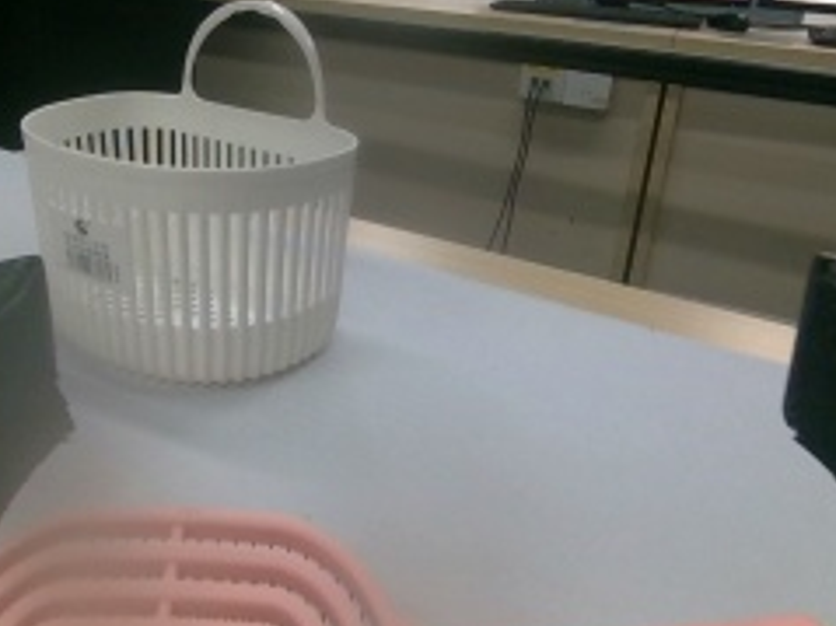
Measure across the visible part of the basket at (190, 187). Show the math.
Physical size ≈ 13.8 cm
Edge pixels: (36, 225), (350, 172)
Apparent size = sqrt((350 - 36)^2 + (225 - 172)^2) = 318 px
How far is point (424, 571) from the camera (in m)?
0.238
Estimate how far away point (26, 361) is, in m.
0.080
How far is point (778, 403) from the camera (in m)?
0.342
